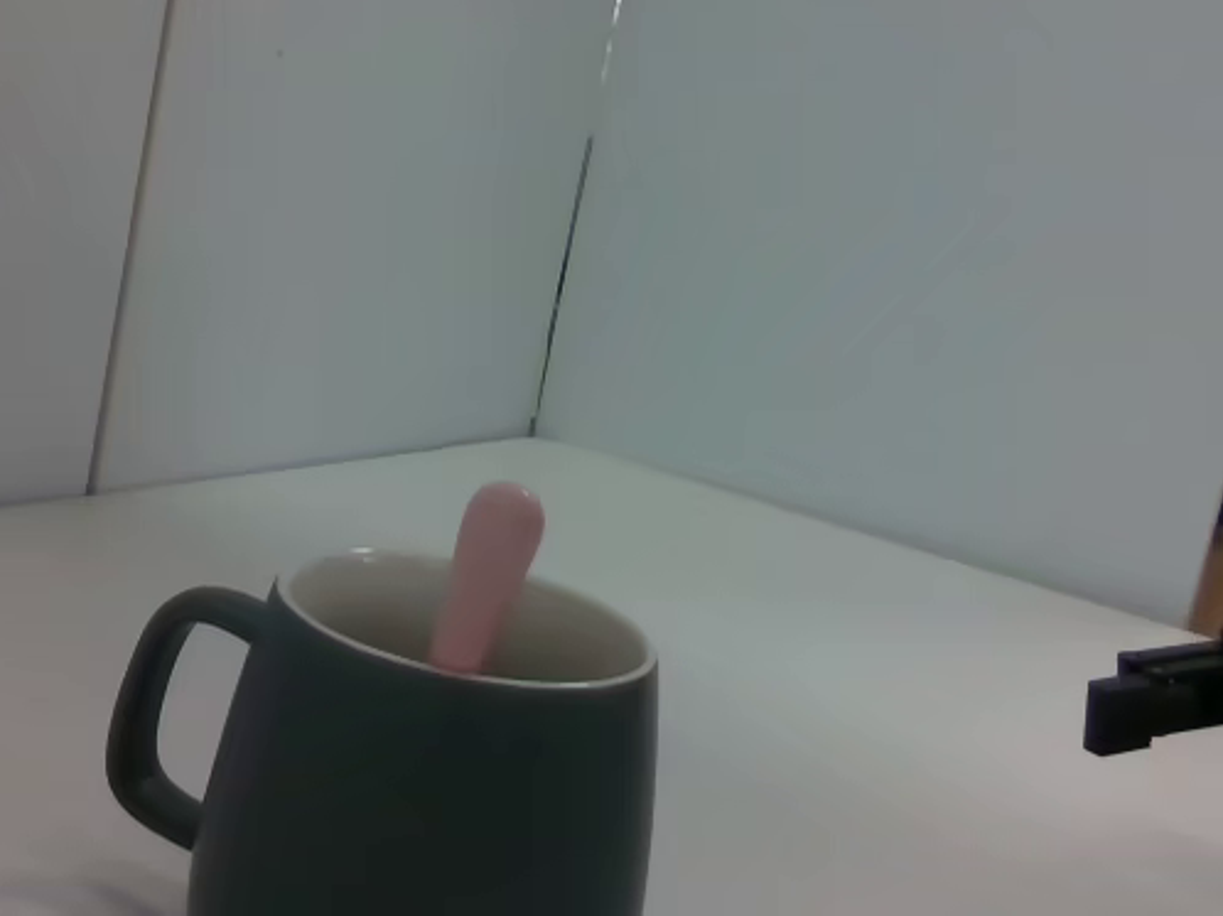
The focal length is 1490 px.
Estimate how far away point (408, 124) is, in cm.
81.1
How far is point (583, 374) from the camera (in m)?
1.021
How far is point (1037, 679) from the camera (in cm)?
67.0
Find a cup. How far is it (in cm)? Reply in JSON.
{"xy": [384, 782], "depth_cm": 27.8}
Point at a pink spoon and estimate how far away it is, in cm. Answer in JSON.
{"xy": [472, 595], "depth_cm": 32.3}
